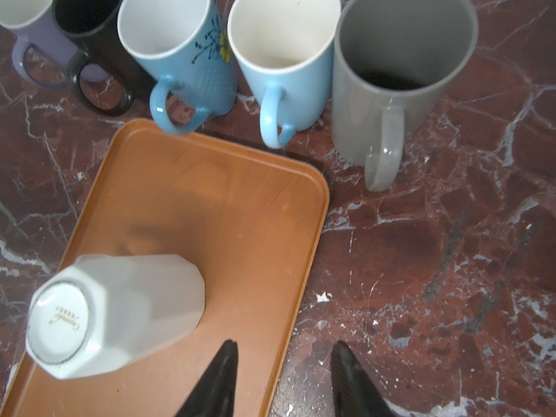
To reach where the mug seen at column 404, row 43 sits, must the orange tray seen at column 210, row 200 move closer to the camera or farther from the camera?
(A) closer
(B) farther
(A)

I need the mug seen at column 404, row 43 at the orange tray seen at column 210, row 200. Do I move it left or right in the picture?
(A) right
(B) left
(B)

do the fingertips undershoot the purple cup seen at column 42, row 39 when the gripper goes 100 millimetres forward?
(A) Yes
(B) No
(A)

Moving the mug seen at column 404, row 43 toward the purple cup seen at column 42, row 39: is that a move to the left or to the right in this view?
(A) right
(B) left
(B)

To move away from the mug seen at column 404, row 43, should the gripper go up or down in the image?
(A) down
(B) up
(A)

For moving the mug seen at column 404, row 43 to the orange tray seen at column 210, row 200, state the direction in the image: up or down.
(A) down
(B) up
(A)

